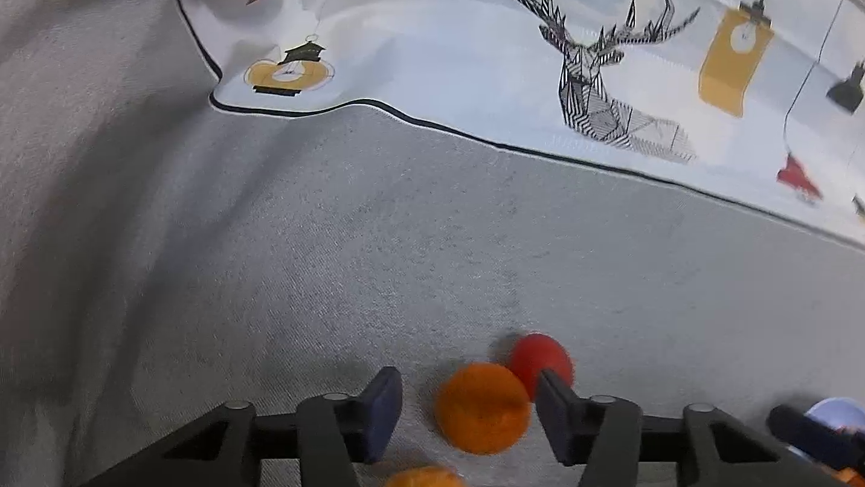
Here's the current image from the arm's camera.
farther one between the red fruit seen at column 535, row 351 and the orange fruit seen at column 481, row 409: the red fruit
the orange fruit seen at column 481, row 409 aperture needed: 3.8 cm
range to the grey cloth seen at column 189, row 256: 19.5 cm
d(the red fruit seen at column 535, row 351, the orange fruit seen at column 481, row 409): 4.0 cm
